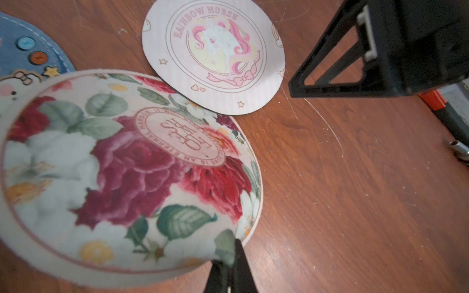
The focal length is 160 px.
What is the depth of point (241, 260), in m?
0.08
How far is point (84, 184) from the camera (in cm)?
6.6
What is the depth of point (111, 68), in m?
0.17
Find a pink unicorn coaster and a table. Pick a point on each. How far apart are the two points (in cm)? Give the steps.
Pink unicorn coaster: at (215, 55), depth ~ 20.3 cm
Table: at (355, 203), depth ~ 21.5 cm
Offset across the image ~ 25.3 cm
Depth offset = 21.5 - 20.3 = 1.2 cm
Distance = sqrt(offset across the image**2 + depth offset**2) = sqrt(25.3**2 + 1.2**2) = 25.3 cm
